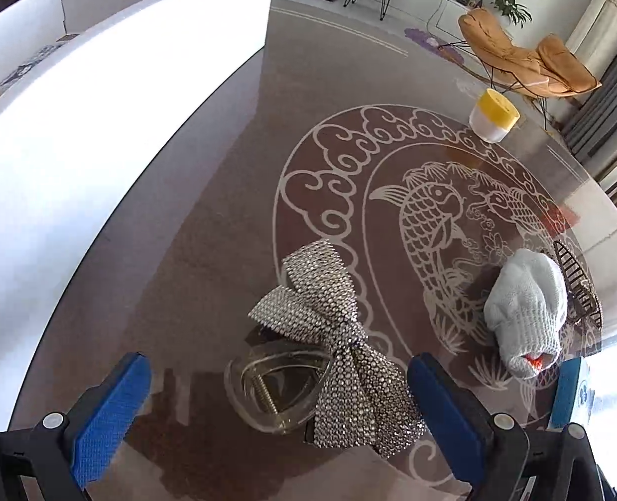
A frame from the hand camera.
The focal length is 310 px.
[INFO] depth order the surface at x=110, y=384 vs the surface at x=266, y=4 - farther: The surface at x=266, y=4
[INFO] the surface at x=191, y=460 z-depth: 11 cm
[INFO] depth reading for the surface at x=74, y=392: 11 cm
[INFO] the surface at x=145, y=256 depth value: 15 cm
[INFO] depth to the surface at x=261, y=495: 11 cm
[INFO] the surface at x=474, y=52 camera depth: 126 cm
